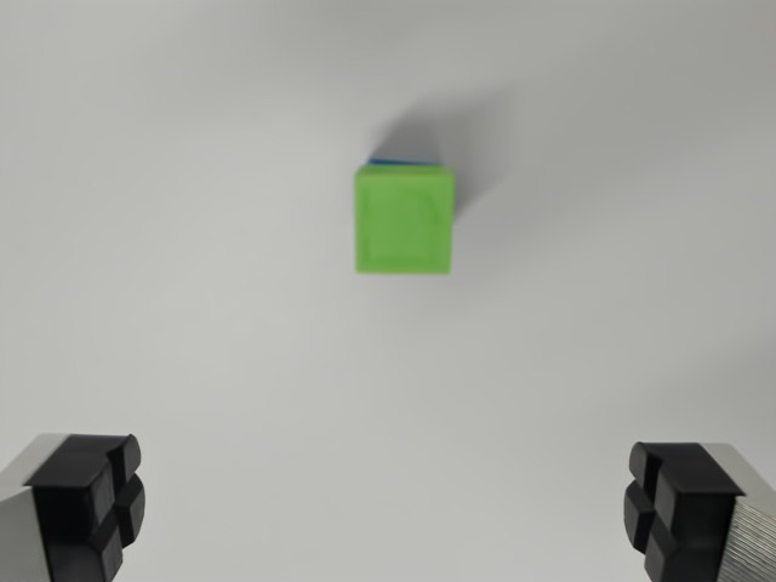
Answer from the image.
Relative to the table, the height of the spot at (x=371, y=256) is 103 millimeters.
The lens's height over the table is 436 millimeters.
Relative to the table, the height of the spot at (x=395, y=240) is 102 millimeters.
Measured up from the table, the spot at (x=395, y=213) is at 102 millimeters.
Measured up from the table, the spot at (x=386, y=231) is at 103 millimeters.
